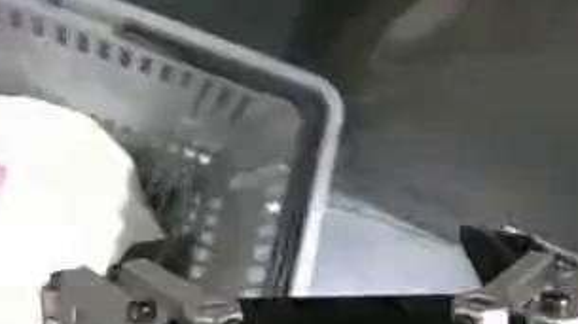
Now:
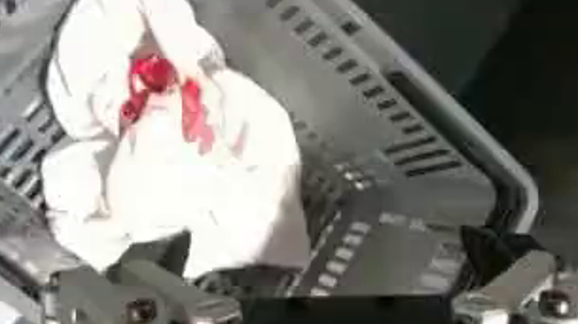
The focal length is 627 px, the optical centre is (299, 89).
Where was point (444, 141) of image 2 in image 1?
[221, 79]
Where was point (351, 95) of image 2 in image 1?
[122, 73]
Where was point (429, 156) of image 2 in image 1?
[225, 100]
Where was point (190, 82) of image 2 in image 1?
out of view
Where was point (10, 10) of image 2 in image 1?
out of view
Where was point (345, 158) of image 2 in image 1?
[168, 138]
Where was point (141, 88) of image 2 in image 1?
out of view
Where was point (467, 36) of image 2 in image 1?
out of view
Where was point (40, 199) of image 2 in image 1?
out of view
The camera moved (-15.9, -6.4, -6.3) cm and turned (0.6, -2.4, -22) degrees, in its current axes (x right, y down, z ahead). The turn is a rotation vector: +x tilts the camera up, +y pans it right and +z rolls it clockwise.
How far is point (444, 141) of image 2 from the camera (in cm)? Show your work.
Same point in image 1: (221, 79)
Lens distortion: small
Corrected for the turn = (221, 79) rotated by (-0.6, 2.4, 22) degrees = (255, 62)
Shift in x = 255 - 444 = -189 px
Pixels from centre = 255 - 299 = -44 px
Depth = (focal length · move right - pixels from centre · move ahead) / shift = (627 · (-15.9) - (-44) · (-6.3)) / (-189) = (-9969.3 - 277.2) / (-189) = -10246.5 / (-189) = 54.2 cm
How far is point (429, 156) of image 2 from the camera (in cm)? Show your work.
Same point in image 1: (225, 100)
Lens distortion: small
Corrected for the turn = (225, 100) rotated by (-0.6, 2.4, 22) degrees = (251, 83)
Shift in x = 251 - 429 = -178 px
Pixels from centre = 251 - 299 = -48 px
Depth = (focal length · move right - pixels from centre · move ahead) / shift = (627 · (-15.9) - (-48) · (-6.3)) / (-178) = (-9969.3 - 302.4) / (-178) = -10271.7 / (-178) = 57.7 cm
